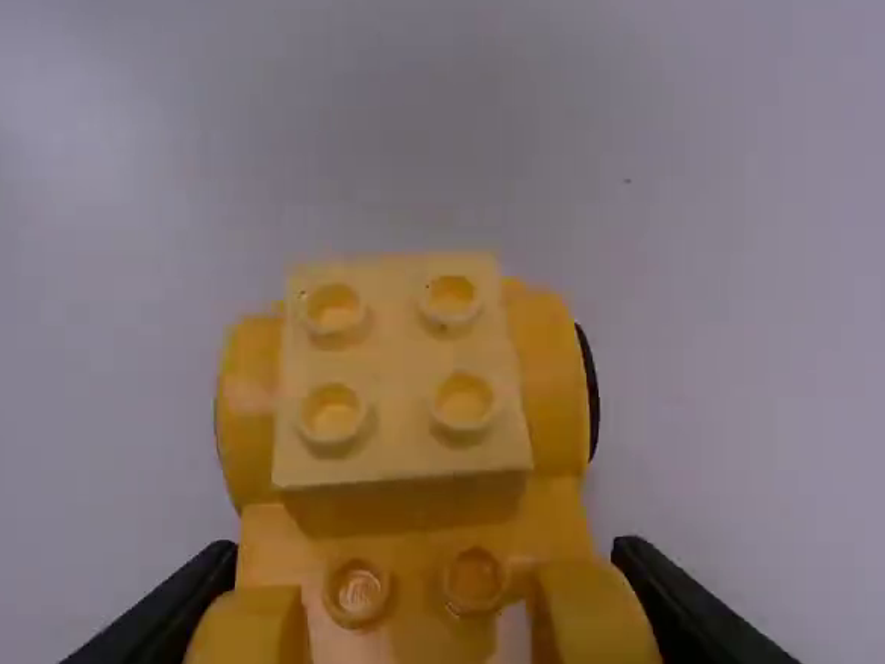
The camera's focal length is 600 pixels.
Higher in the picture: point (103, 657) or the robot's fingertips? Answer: the robot's fingertips
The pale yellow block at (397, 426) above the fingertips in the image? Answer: yes
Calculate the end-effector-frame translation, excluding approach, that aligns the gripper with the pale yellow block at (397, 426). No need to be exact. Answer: left: 0 centimetres; up: 3 centimetres
